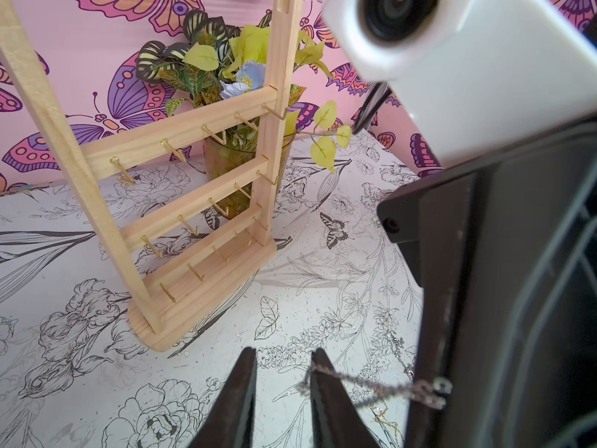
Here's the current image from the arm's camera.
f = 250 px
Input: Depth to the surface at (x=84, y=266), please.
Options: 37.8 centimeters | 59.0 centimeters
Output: 37.8 centimeters
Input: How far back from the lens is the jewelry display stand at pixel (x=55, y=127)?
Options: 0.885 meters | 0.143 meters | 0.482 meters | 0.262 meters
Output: 0.143 meters
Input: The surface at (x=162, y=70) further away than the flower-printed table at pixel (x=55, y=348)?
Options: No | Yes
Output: Yes
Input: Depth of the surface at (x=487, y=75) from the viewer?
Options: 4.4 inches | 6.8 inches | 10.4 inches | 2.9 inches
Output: 2.9 inches
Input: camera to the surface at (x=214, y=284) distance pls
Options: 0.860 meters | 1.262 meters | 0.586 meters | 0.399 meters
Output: 0.399 meters
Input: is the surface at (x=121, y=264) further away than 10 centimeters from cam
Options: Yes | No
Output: Yes
